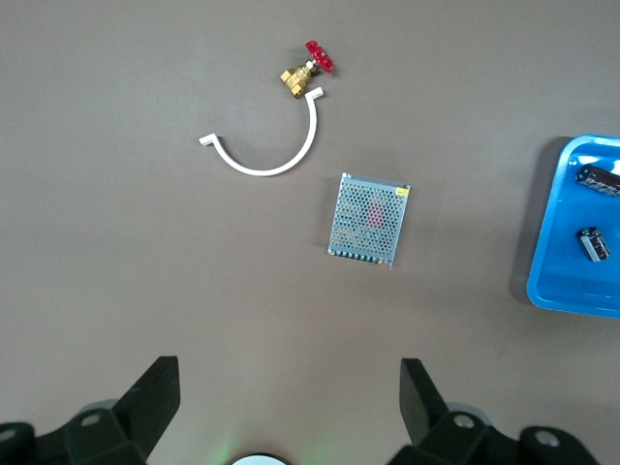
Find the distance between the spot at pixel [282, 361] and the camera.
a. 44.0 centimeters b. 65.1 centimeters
b. 65.1 centimeters
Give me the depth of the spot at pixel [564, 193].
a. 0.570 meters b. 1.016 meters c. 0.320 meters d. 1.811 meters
a. 0.570 meters
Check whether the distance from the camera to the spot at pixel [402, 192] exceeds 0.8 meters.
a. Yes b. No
b. No
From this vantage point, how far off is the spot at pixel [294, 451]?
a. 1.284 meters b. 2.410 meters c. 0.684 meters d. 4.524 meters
c. 0.684 meters
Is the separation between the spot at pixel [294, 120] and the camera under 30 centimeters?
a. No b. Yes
a. No
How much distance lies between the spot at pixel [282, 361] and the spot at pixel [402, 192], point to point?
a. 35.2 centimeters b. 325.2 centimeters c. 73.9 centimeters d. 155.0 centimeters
a. 35.2 centimeters
